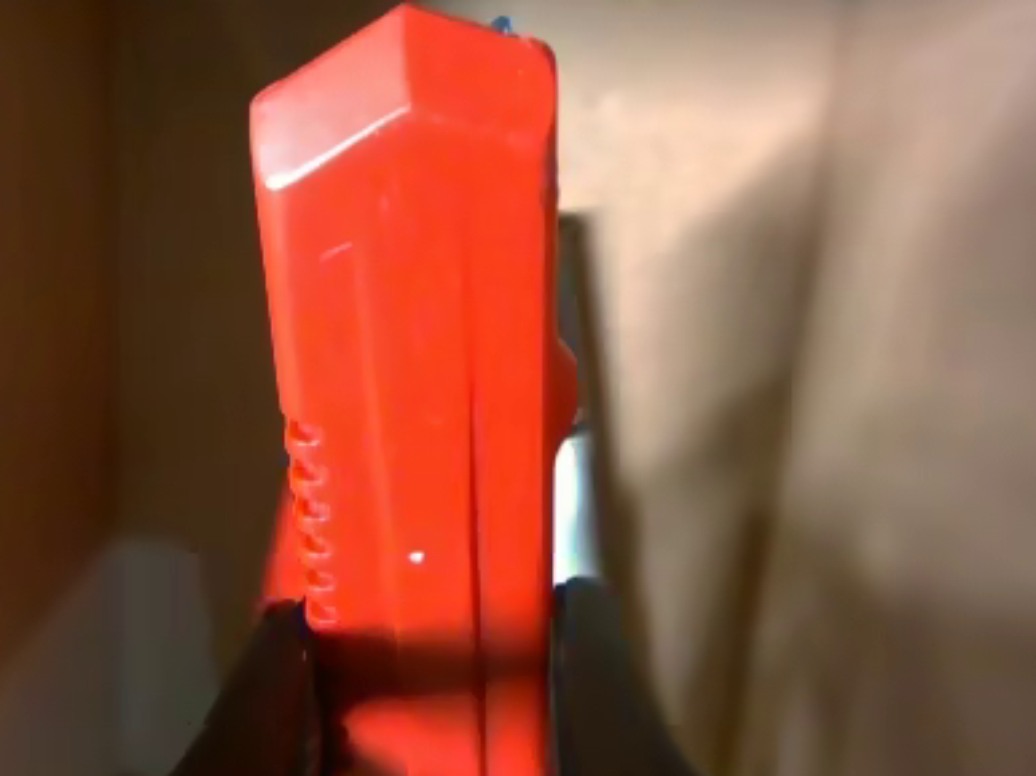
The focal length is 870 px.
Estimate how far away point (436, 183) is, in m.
0.074
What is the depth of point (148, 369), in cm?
17.5
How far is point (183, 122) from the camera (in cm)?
16.4
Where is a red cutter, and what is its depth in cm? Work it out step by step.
Pixel: (409, 350)
Endpoints: (285, 425), (569, 415)
Apparent size = sqrt((569 - 285)^2 + (425 - 415)^2) = 284 px
True size: about 2.7 cm
Depth = focal length * true size / apparent size = 870 * 2.7 / 284 = 8.3 cm
